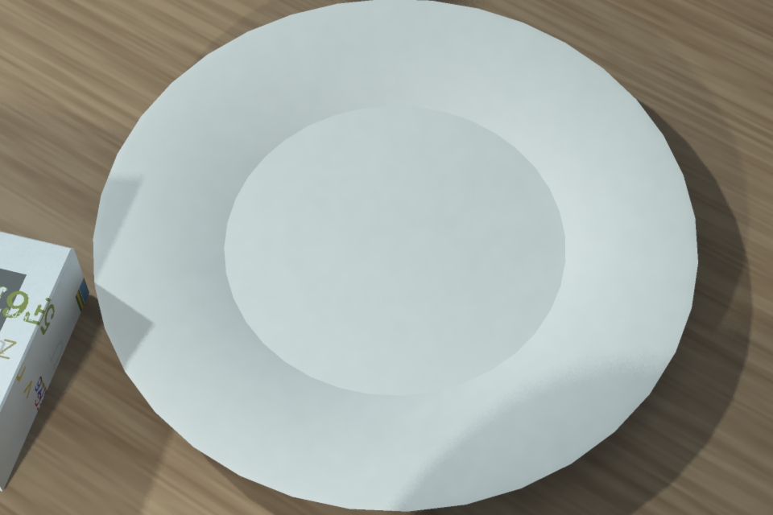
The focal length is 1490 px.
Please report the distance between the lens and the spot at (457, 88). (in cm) 63.4 cm
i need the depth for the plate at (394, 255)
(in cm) 59.5 cm
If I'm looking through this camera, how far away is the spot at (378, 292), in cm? 58.6 cm
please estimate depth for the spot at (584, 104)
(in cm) 62.3 cm
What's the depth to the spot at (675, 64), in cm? 65.0 cm
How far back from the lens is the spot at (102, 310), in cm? 57.1 cm
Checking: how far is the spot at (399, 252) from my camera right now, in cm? 59.6 cm
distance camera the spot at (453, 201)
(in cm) 60.8 cm
